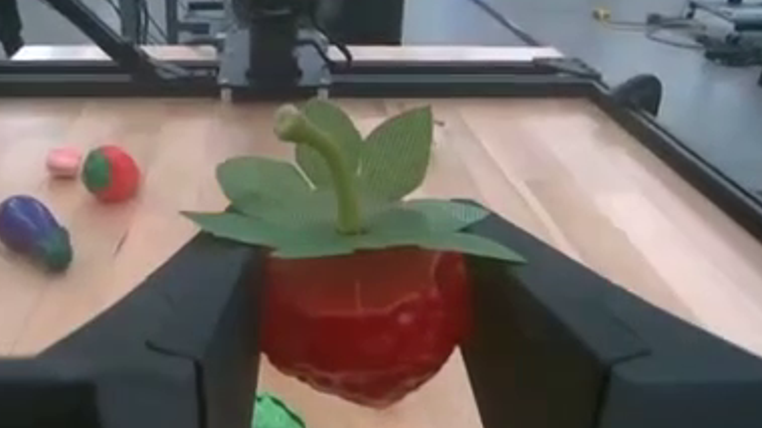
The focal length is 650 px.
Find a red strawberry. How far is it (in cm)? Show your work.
Pixel: (362, 310)
Edges: (262, 327), (467, 327)
Apparent span = 467 − 262 = 205 px
True span ≈ 2.8 cm
Distance from the camera = focal length × true span / apparent span = 650 × 2.8 / 205 = 8.9 cm
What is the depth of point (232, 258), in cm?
8.1
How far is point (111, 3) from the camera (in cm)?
219.9
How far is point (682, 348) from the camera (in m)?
0.061
